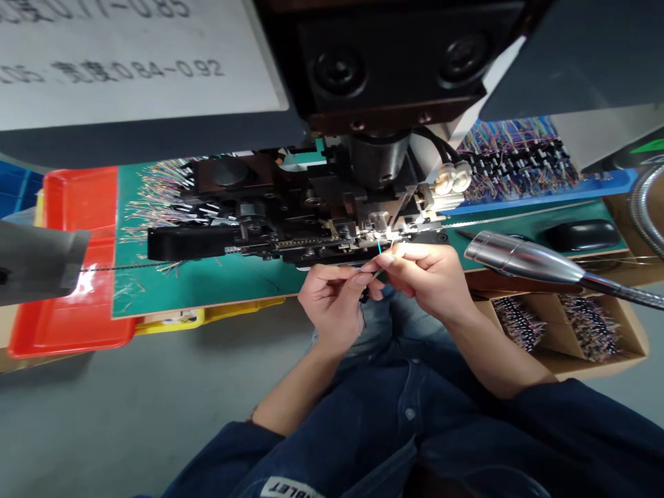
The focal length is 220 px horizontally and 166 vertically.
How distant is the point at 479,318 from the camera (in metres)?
0.213

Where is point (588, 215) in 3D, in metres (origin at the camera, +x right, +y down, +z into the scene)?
(0.423, -0.074, 0.304)

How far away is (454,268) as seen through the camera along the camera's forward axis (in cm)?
20.2

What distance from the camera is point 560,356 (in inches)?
30.07

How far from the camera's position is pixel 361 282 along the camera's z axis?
21.8 centimetres

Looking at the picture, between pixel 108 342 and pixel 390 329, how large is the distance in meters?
0.612

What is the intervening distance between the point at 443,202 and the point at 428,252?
6.6 cm

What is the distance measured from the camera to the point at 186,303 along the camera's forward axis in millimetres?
364

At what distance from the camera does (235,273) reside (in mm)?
364

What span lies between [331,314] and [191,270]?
0.264m

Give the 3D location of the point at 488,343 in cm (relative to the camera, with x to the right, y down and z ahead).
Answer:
(18.2, 14.7, 22.6)

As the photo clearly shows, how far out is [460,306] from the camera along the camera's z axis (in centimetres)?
19.5

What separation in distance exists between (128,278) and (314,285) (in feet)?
1.121

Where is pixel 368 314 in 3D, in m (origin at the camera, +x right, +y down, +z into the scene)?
(0.070, 0.162, 0.397)

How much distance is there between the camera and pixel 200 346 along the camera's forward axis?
1.159 metres

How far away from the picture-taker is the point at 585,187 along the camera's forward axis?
0.303 m
